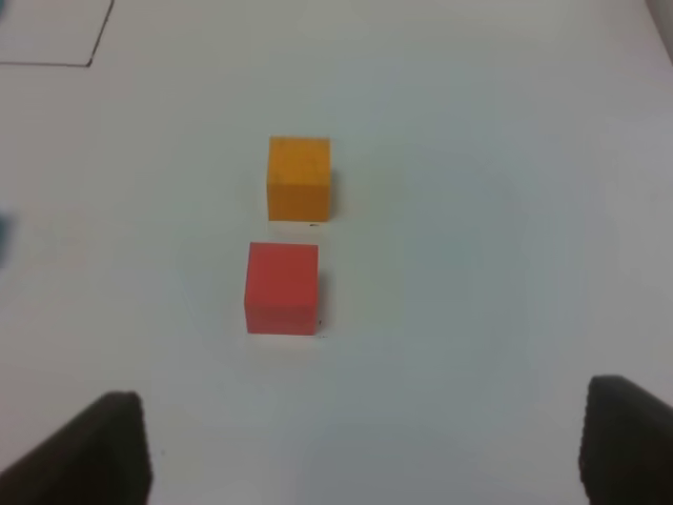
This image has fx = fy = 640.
### Looking from the red cube at [281, 284] in the image, is the orange cube at [298, 178] up or down? Answer in JSON.
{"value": "up"}

### Is the orange cube at [298, 178] under 2 cm across? Answer in JSON.
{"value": false}

### In the robot's view, is the red cube at [281, 284] narrower than 5.2 cm? Answer in JSON.
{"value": true}

